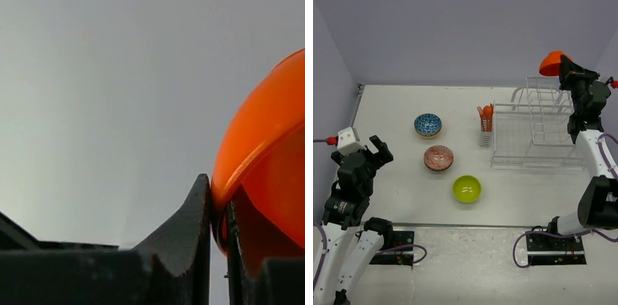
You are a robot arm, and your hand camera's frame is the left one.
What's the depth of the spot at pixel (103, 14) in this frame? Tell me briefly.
Maybe 0.484 m.

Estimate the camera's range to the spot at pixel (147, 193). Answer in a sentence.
I'd estimate 0.844 m.

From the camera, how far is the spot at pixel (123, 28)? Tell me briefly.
Maybe 0.493 m.

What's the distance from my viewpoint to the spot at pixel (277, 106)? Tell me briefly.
Looks like 0.106 m.

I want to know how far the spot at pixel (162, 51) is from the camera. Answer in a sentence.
It's 0.506 m away.

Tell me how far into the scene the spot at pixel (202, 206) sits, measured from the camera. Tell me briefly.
Looks like 0.110 m.

